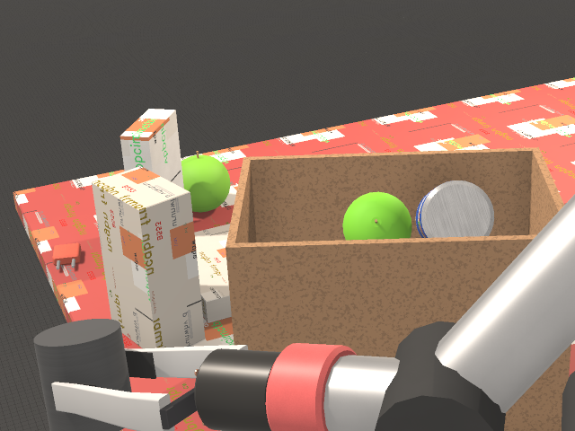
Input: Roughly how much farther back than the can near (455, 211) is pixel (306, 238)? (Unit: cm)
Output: 16.1
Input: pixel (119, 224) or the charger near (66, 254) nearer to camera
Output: pixel (119, 224)
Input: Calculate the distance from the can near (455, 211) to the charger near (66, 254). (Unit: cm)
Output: 59.8
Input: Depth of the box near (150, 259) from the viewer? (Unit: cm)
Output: 111.3
